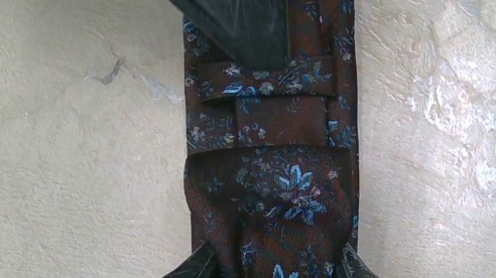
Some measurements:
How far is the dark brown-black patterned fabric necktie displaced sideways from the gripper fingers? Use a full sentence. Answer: The side-to-side move that centers the gripper on the dark brown-black patterned fabric necktie is 0.4cm to the left.
